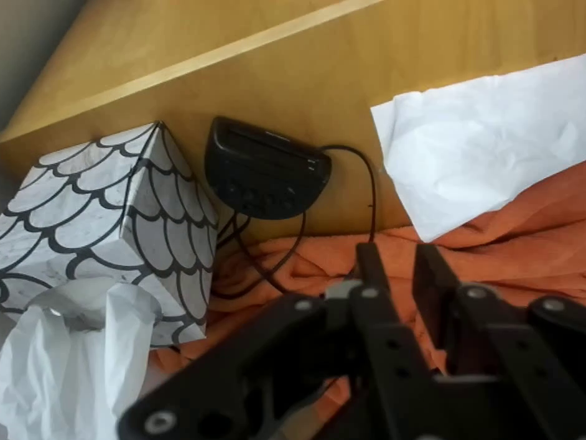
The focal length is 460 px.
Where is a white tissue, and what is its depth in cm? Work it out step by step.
Location: (479, 135)
Opposite edges: (487, 76), (536, 182)
Size in pixels = sqrt((536 - 487)**2 + (182 - 76)**2) = 117 px
Actual size ~ 9.3 cm
Depth = focal length * actual size / size in pixels = 460 * 9.3 / 117 = 36.6 cm
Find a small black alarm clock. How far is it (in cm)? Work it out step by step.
Location: (269, 172)
Opposite edges: (205, 156), (320, 192)
Size in pixels = sqrt((320 - 205)**2 + (192 - 156)**2) = 121 px
Actual size ~ 9.3 cm
Depth = focal length * actual size / size in pixels = 460 * 9.3 / 121 = 35.4 cm
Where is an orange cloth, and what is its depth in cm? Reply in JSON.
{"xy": [534, 248], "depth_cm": 43.0}
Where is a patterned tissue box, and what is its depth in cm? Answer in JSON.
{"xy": [108, 215], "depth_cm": 28.0}
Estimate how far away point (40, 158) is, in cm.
36.7
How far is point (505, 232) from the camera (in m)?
0.42
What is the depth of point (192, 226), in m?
0.35
